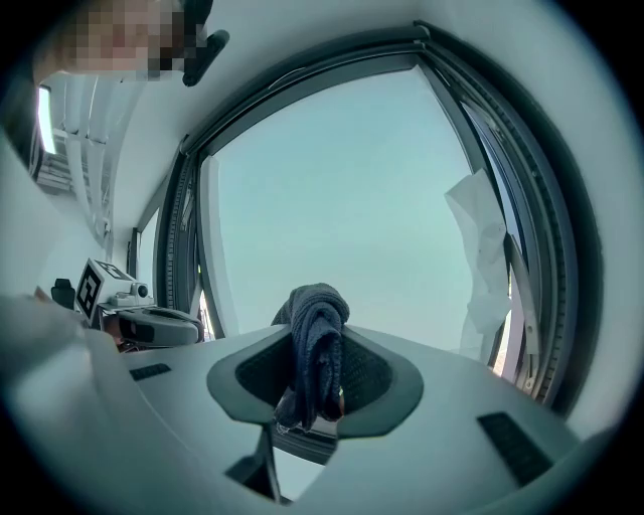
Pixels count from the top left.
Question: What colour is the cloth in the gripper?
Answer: Dark navy blue

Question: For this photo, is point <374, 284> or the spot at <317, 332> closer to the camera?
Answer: spot at <317, 332>

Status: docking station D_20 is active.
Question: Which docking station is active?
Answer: The active docking station is D_20.

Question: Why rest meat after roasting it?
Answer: Resting lets the juices settle back through the meat so it stays moist.

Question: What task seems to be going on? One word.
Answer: Wiping

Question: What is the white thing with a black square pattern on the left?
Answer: It looks like a gripper device with a marker printed on it.

